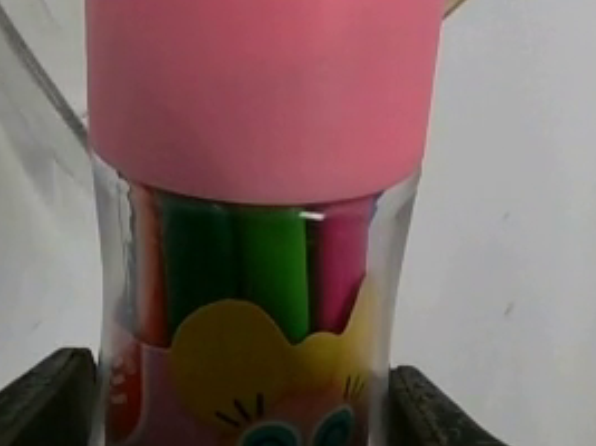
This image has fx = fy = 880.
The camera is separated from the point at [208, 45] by 9 cm.
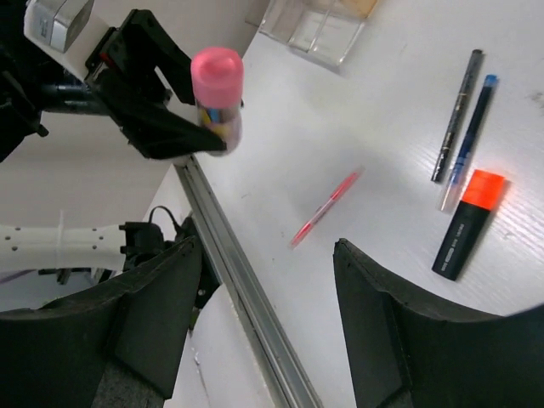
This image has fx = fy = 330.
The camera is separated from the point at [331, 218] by 44 cm.
